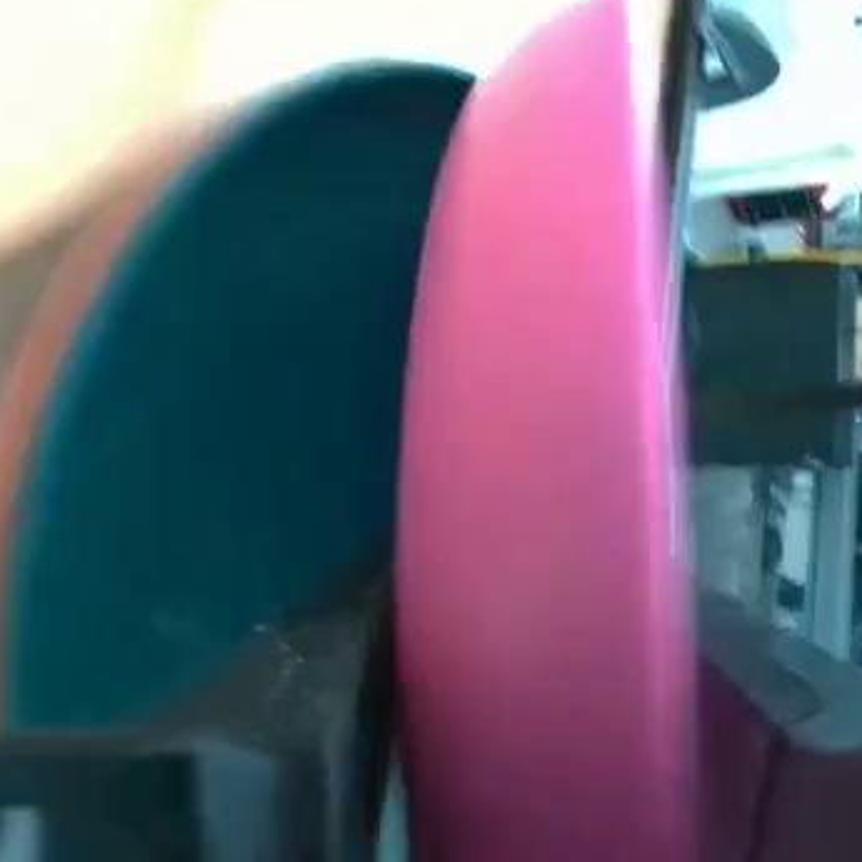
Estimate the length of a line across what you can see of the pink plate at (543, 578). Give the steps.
Actual span ≈ 2.5 cm
Edges: (406, 422), (670, 422)
Span in pixels = 670 - 406 = 264 px
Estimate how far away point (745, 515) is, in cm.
284.5
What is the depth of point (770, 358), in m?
2.111
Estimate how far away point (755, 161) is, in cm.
242.4
